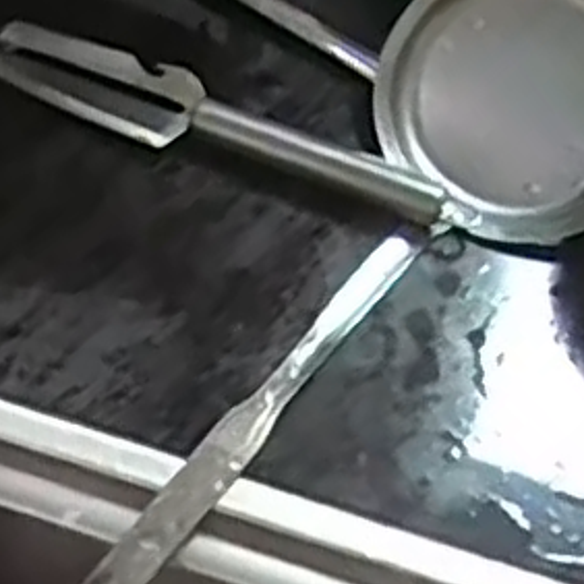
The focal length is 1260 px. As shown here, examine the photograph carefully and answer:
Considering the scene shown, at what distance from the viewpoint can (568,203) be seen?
50.8 cm

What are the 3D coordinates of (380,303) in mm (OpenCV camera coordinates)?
(34, 4, 488)

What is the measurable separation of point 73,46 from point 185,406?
0.174 meters

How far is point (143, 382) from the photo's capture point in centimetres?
46.0

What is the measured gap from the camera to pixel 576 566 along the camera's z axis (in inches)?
17.64

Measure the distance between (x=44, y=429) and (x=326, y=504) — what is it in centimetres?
10.5

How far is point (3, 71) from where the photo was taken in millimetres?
521

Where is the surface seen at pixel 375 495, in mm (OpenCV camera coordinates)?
(30, 73, 455)

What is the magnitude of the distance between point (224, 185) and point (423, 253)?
0.084m

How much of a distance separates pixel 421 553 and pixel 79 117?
8.63 inches

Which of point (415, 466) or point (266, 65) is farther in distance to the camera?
point (266, 65)

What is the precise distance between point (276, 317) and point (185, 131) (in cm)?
8.7

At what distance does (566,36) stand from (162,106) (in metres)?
0.163

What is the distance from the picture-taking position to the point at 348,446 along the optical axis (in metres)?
0.463

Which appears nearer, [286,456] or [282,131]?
[286,456]

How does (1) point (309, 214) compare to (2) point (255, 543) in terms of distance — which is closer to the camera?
(2) point (255, 543)

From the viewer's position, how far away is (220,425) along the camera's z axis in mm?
457

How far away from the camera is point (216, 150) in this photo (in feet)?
1.659

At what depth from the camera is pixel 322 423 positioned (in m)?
0.466

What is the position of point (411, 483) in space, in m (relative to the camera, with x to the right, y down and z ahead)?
(0.042, 0.068, 0.459)

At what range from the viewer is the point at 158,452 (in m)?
0.454
